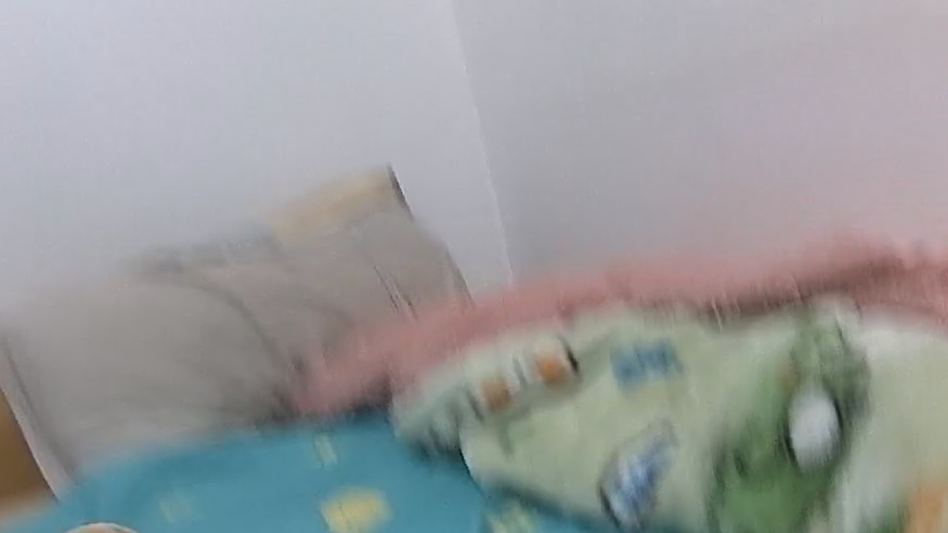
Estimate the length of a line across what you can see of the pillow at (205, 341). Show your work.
True span ≈ 68.8 cm
Endpoints: (9, 401), (454, 265)
Span in the image = √((454 − 9)² + (401 − 265)²) = 465 px
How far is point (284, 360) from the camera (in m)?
1.10
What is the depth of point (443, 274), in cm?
122.2
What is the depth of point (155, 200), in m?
1.24
